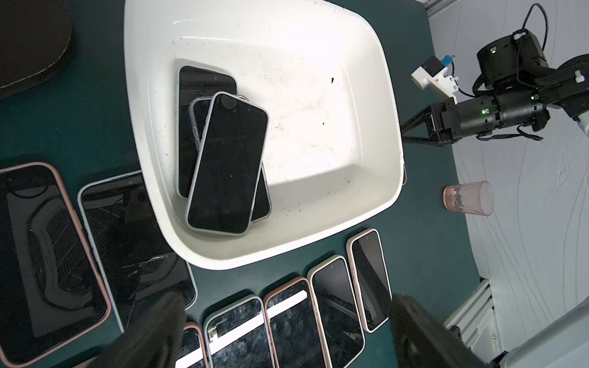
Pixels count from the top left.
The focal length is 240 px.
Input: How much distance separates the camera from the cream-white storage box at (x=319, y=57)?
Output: 39.6 cm
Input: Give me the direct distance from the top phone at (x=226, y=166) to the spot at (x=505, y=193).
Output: 68.3 cm
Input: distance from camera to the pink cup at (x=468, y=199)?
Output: 54.7 cm
